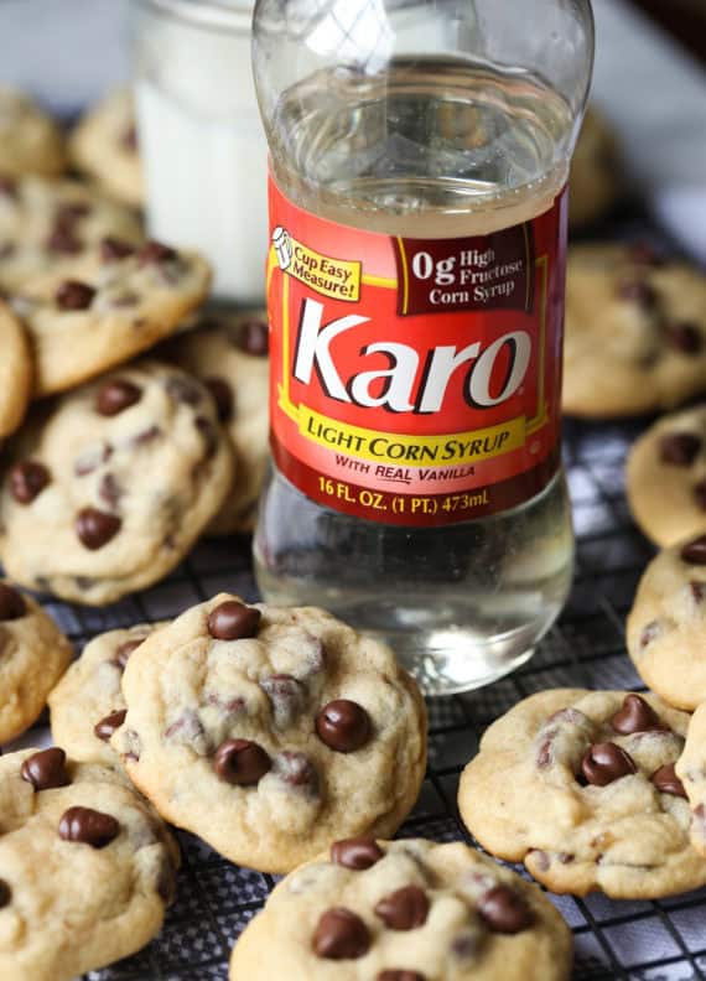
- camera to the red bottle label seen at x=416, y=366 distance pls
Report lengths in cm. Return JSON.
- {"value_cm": 43}
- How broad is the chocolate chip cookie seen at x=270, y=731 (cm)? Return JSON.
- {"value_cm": 6}
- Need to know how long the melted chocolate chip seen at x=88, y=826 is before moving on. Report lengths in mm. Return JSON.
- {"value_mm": 11}
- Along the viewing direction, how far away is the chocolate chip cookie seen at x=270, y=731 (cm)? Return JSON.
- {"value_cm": 42}
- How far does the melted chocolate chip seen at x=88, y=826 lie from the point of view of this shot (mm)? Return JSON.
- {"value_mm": 410}
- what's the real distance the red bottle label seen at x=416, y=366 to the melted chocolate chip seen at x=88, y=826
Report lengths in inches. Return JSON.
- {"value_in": 4}
